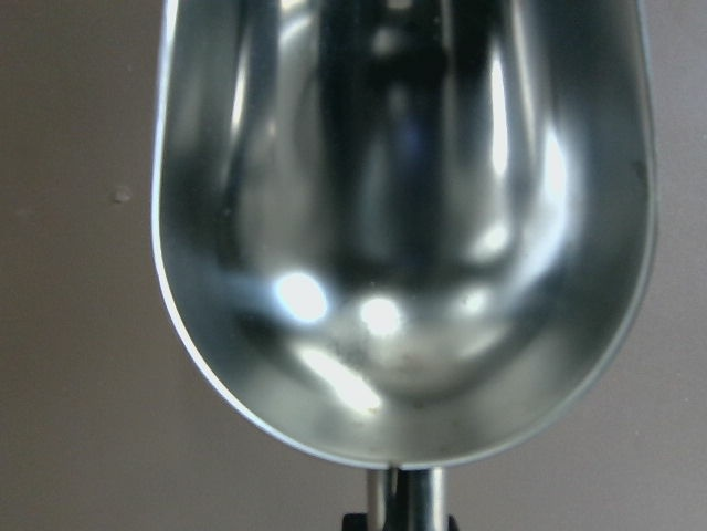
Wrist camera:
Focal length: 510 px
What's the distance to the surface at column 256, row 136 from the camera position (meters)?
0.14 m
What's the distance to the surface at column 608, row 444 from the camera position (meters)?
0.25 m
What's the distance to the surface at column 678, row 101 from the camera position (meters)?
0.23 m
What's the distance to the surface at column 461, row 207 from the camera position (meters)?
0.14 m
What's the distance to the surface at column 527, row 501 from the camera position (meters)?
0.24 m
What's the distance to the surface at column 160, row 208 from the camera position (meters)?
0.13 m
